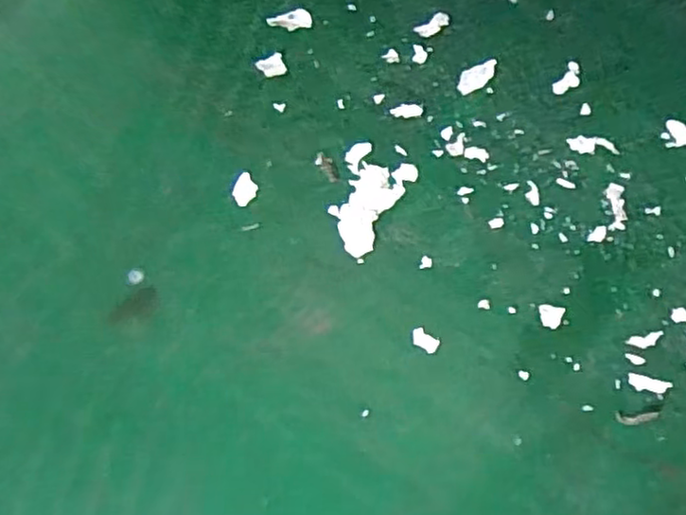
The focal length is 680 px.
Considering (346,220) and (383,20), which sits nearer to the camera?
(346,220)

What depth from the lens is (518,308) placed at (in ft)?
2.159

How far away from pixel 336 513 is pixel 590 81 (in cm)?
53.6

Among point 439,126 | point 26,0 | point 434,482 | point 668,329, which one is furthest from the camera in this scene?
point 26,0

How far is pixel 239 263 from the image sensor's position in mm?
679

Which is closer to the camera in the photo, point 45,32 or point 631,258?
point 631,258

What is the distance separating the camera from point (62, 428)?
609 mm

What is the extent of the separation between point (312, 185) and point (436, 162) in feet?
0.443

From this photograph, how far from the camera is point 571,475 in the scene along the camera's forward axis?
59.1 centimetres

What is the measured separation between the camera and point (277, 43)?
0.794 metres

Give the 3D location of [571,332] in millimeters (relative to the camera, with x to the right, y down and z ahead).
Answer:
(215, 71, 645)

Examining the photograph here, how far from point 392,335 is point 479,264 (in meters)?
0.114

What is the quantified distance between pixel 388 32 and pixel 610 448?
1.673 feet

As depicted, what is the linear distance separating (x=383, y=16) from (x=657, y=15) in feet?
1.034

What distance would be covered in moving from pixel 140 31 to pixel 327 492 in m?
0.570

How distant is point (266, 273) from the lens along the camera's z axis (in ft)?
2.212

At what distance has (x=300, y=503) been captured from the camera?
0.581 metres

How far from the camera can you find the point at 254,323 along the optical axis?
2.136 ft

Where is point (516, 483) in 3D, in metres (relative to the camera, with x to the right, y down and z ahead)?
(0.149, 0.194, 0.588)

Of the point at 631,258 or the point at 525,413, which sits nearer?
the point at 525,413

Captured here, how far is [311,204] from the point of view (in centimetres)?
70.5

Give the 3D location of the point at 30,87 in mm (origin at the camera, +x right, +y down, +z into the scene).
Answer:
(-356, -194, 769)

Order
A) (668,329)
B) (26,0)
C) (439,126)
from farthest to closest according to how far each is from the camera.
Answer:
(26,0) > (439,126) > (668,329)
